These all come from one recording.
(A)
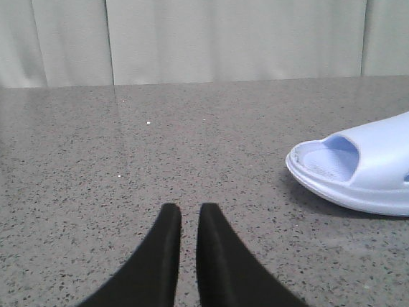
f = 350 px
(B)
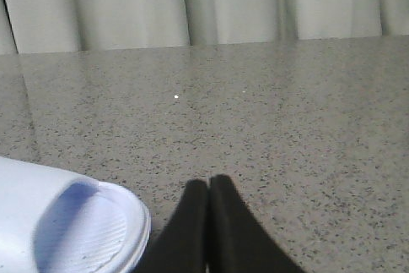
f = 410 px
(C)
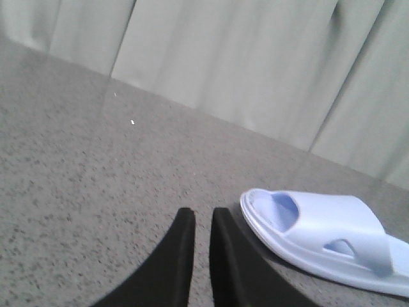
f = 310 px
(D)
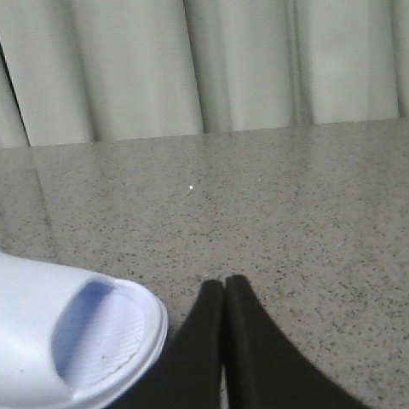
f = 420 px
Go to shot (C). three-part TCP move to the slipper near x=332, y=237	right by 11 cm, down by 10 cm, forward by 13 cm
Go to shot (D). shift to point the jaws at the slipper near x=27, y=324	left by 9 cm, down by 6 cm
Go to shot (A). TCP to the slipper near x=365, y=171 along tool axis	13 cm
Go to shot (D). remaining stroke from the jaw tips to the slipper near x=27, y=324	7 cm
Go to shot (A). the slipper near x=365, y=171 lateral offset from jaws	right by 13 cm
